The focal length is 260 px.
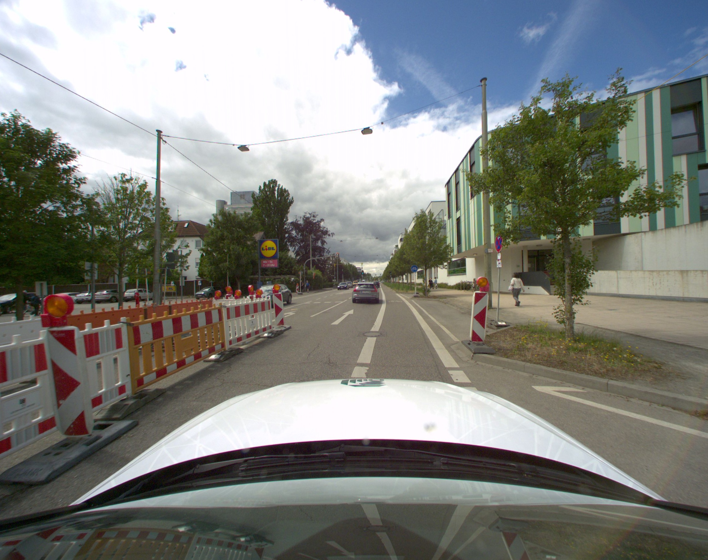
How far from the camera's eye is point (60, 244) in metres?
10.2

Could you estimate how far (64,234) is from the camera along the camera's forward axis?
1106cm

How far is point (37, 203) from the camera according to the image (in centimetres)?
995

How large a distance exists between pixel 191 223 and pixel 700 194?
50820 mm

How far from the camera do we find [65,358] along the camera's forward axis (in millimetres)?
2452

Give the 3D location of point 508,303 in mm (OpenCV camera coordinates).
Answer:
(7505, 1223, 13329)

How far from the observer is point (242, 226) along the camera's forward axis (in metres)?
32.3

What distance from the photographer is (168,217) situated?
53.1 feet

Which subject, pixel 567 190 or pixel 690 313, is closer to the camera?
pixel 567 190

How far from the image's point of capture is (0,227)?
941 cm

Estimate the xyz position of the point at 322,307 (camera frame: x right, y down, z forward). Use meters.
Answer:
(-2.10, 1.66, 15.48)

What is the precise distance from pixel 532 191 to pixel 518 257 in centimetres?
1861

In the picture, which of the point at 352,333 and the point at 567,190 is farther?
the point at 352,333

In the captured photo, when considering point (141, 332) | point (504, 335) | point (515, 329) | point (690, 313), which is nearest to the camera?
point (141, 332)

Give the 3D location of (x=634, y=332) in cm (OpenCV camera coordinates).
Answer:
(632, 123, 609)

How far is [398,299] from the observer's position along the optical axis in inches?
867

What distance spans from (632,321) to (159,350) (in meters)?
11.1

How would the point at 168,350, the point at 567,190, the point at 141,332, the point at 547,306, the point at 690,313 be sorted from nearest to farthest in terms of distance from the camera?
the point at 141,332, the point at 168,350, the point at 567,190, the point at 690,313, the point at 547,306

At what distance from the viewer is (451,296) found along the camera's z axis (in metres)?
21.2

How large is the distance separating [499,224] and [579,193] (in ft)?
5.05

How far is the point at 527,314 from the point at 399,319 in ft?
15.2

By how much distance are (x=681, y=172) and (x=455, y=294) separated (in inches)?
741

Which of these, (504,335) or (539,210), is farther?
(504,335)
